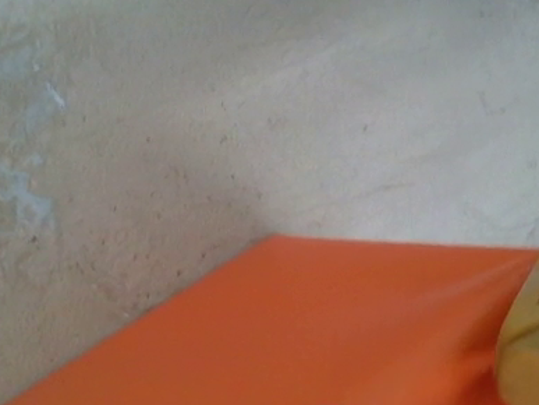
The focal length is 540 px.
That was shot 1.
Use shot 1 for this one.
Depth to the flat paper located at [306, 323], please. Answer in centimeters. around 16.0 cm
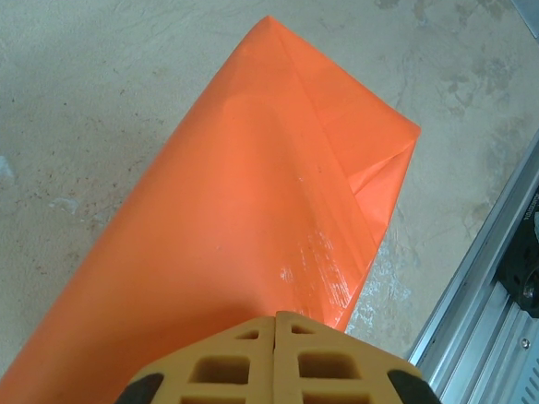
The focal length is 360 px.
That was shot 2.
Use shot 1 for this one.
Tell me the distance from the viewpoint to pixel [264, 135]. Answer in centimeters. around 26.2 cm
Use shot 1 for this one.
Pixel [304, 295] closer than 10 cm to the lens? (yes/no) no
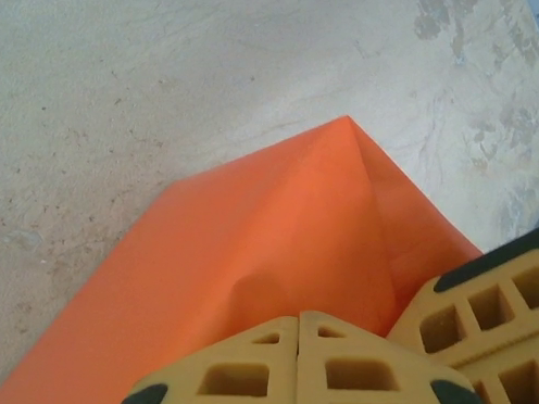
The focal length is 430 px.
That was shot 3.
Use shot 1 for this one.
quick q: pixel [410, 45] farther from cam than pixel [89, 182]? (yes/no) yes
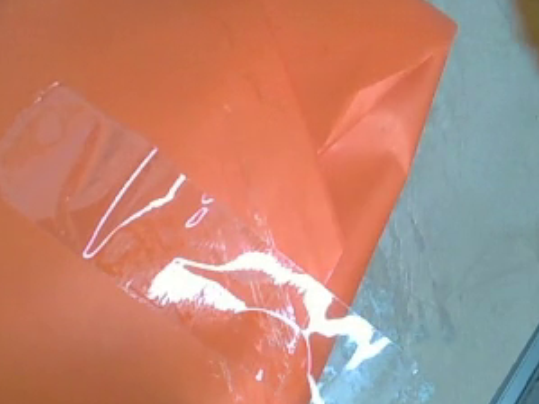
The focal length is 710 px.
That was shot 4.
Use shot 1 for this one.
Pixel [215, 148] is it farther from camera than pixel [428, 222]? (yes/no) no
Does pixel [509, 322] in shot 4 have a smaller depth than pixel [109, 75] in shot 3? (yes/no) no
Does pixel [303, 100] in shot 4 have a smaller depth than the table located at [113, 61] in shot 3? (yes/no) yes
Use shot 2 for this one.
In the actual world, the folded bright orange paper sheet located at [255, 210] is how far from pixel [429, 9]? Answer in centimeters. around 40.3 cm
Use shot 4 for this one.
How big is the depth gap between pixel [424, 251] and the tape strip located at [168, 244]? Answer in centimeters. around 23.9 cm
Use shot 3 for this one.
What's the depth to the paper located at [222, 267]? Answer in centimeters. around 10.2 cm
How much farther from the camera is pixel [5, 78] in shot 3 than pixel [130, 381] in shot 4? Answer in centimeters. 11.3 cm
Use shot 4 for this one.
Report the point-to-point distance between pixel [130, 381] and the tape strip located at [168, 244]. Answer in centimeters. around 1.9 cm
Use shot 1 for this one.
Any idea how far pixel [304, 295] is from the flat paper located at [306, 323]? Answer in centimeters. around 2.2 cm
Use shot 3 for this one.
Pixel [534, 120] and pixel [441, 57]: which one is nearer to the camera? pixel [441, 57]
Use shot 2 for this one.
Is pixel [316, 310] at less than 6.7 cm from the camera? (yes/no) no
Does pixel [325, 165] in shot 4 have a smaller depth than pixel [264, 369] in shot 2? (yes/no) no
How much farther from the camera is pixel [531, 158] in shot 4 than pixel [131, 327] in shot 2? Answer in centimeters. 30.2 cm
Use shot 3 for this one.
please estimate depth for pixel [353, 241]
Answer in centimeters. around 10.7 cm
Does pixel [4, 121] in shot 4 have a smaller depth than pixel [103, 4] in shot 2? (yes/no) yes
